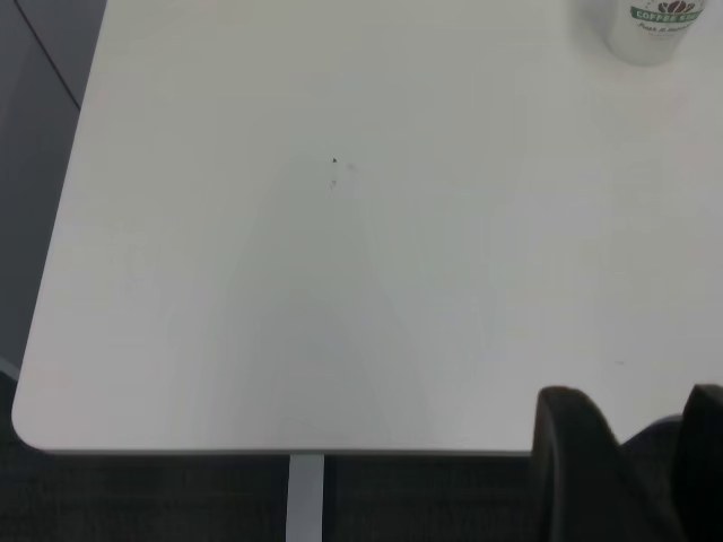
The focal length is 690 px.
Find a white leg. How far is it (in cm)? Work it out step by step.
Location: (305, 501)
Opposite edges: (287, 497), (322, 499)
Apparent size = √((322 − 287)² + (499 − 497)²) = 35 px
Actual size ≈ 6.3 cm
Depth = focal length × actual size ÷ apparent size = 690 × 6.3 ÷ 35 = 124.2 cm
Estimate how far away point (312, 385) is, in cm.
48.1
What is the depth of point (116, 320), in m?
0.505
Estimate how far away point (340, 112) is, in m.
0.582
